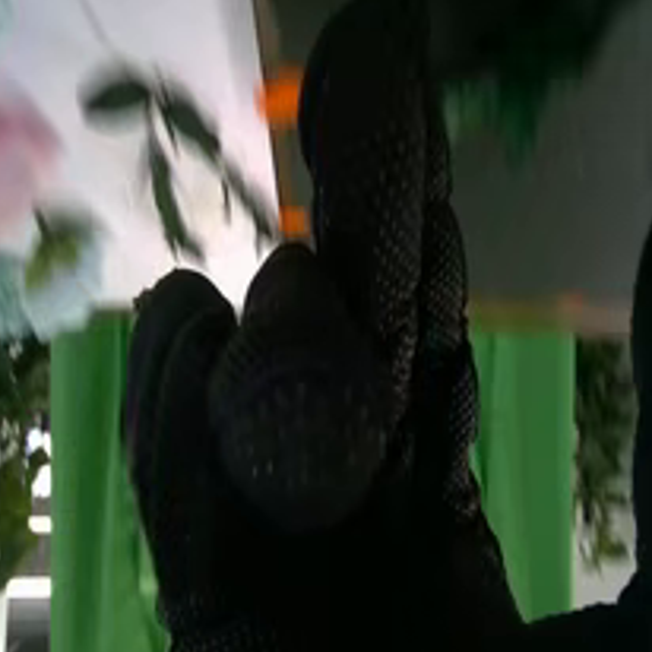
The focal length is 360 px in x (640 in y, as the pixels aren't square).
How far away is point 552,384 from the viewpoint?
4.393ft

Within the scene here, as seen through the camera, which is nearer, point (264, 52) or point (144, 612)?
point (264, 52)

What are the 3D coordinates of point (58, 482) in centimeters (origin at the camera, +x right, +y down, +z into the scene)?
(-94.7, 31.2, 127.0)

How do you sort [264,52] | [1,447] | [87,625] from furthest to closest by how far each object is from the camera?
[1,447]
[87,625]
[264,52]

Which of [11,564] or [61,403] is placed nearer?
[61,403]

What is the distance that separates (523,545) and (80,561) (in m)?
1.603

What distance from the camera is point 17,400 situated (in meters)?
2.379

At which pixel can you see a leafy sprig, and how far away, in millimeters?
[191, 118], 149 millimeters

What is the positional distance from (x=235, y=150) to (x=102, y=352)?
145.4 centimetres

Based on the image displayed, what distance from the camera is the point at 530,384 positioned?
1343 millimetres

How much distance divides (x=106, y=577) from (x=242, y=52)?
1.527m

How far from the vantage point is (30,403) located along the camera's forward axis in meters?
2.443

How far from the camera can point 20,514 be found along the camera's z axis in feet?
8.356

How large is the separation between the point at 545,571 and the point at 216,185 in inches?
57.73

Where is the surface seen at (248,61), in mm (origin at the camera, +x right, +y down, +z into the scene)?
(-27, -52, 125)

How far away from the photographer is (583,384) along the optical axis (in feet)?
8.133

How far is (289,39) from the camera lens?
0.116 m

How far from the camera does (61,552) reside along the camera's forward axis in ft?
4.126
